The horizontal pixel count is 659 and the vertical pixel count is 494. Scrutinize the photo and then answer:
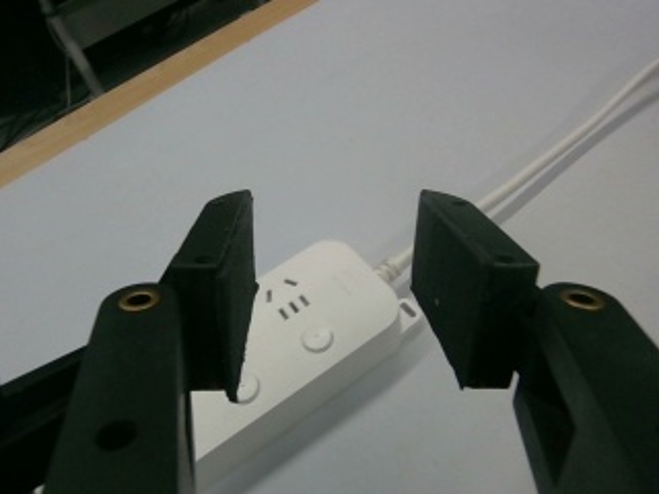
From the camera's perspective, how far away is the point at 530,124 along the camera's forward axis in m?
0.345

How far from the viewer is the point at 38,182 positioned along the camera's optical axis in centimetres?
40.2

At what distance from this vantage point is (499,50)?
0.416 m

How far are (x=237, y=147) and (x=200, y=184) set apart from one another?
0.049m

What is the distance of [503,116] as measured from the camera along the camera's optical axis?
356 millimetres

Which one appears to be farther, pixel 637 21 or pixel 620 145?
pixel 637 21

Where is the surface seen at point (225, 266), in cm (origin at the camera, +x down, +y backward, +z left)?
(0.4, -8.3, 1.9)

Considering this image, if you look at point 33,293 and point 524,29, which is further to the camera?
point 524,29

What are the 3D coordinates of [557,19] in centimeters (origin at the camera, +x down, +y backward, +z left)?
(-21.5, -43.2, -21.5)

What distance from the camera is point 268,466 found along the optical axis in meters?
0.218

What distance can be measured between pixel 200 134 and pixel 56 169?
0.144 meters

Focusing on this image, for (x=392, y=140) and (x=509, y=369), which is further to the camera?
(x=392, y=140)

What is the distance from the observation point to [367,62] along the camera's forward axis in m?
0.439

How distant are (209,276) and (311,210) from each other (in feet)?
0.806

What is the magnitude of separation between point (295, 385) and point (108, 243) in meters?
0.211

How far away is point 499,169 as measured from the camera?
320mm

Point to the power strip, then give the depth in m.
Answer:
(316, 330), 0.220 m

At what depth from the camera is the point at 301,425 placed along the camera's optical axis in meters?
0.228
